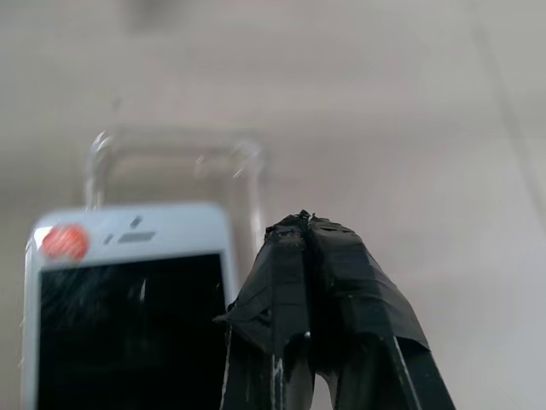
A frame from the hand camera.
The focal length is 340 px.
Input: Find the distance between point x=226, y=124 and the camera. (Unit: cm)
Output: The range from the camera to point x=226, y=124 is 13.1 centimetres.
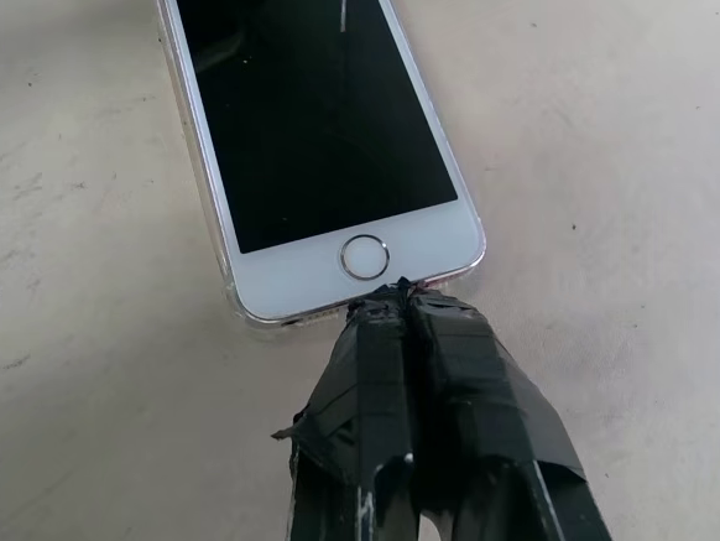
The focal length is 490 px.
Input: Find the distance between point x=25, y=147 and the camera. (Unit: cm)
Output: The range from the camera to point x=25, y=147 is 11.3 centimetres.
